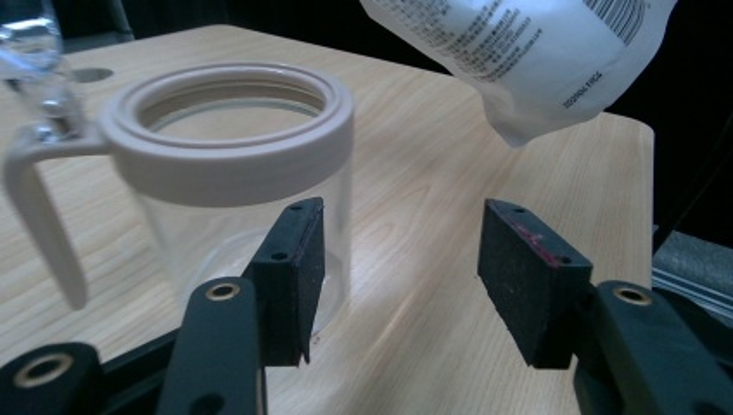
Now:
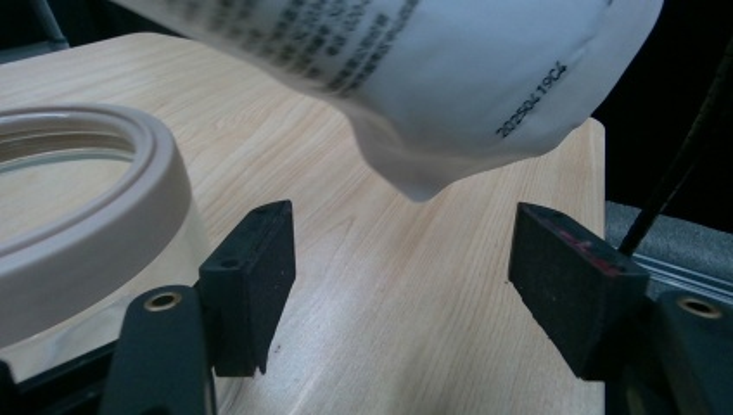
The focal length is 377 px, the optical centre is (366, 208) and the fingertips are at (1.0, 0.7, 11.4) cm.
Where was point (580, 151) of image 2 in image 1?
[629, 150]
